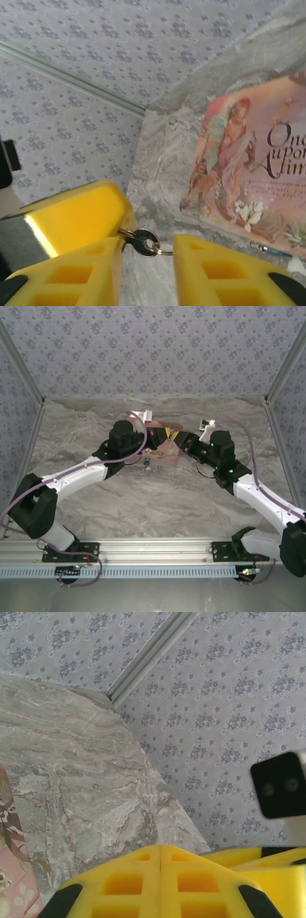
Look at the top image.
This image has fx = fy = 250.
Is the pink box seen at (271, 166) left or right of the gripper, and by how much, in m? right: 0.128
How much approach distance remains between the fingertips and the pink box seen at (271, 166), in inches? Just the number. 6.0
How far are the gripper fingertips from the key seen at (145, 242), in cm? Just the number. 1.7
